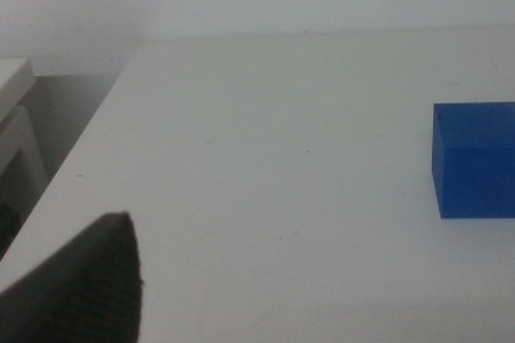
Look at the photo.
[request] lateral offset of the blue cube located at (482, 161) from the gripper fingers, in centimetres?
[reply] right 8.8 cm
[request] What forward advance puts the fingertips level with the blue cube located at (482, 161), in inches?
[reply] 8.9 in
